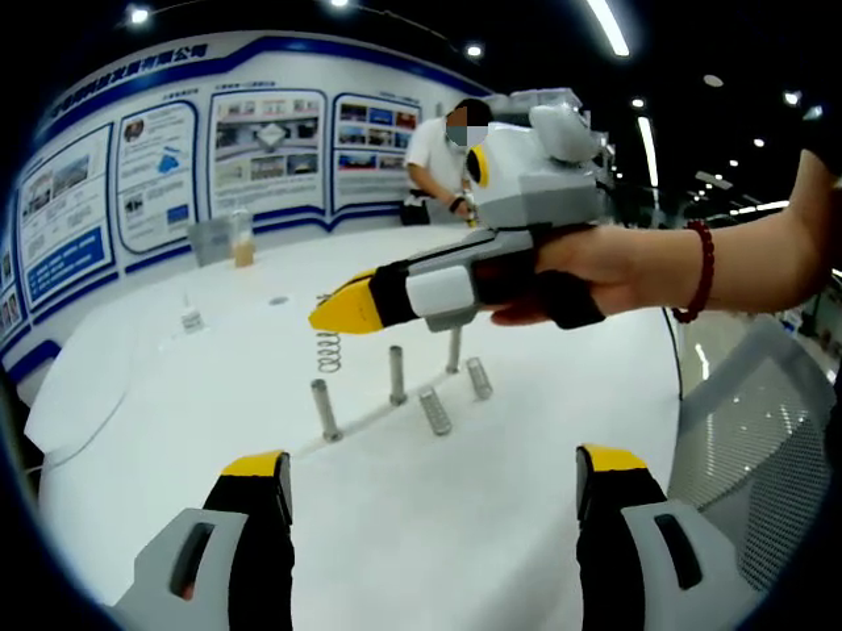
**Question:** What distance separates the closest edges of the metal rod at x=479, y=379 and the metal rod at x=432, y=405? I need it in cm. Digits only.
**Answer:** 4

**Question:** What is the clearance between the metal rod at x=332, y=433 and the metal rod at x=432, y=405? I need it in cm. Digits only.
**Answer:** 8

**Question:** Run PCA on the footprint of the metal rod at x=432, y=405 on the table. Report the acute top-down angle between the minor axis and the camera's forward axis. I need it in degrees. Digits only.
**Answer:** 73

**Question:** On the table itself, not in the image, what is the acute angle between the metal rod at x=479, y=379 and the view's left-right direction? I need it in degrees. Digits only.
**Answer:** 80

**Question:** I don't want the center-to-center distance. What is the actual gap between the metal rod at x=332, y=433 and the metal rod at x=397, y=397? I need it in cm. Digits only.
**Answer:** 6

